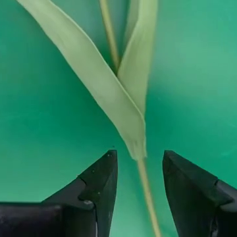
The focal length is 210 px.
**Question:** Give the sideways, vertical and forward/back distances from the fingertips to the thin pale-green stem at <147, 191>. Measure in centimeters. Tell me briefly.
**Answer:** 1.4cm right, 4.7cm down and 3.3cm forward in the hand's frame.

